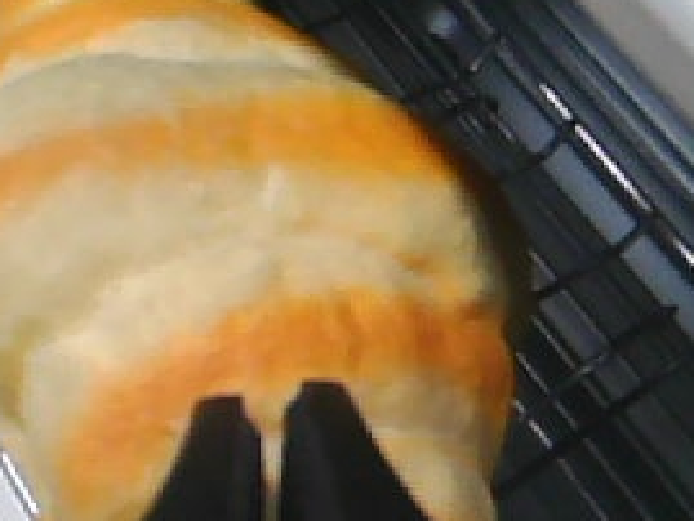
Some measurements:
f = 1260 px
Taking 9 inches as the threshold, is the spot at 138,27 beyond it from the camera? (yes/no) No
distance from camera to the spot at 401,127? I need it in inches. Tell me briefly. Estimated at 5.1 inches.
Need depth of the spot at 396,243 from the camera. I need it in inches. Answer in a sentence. It's roughly 4.8 inches from the lens.
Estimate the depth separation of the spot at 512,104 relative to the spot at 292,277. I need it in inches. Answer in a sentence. It's 7.6 inches farther away.
